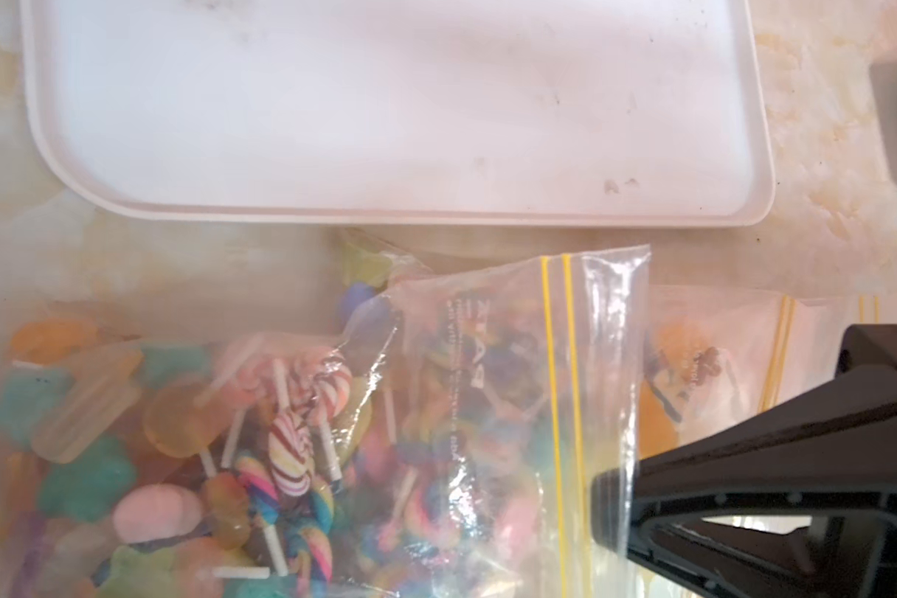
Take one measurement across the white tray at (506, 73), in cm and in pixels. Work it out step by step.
Actual span ≈ 38.6 cm
Edge pixels: (25, 73), (757, 73)
Span in pixels = 757 − 25 = 732 px
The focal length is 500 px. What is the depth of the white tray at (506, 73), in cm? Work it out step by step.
Distance from the camera = focal length × actual span ÷ span in pixels = 500 × 38.6 ÷ 732 = 26.4 cm
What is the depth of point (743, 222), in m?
0.31
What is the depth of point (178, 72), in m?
0.19
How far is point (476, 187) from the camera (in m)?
0.24
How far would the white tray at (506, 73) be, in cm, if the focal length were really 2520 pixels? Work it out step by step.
Distance from the camera = focal length × actual span ÷ span in pixels = 2520 × 38.6 ÷ 732 = 132.9 cm
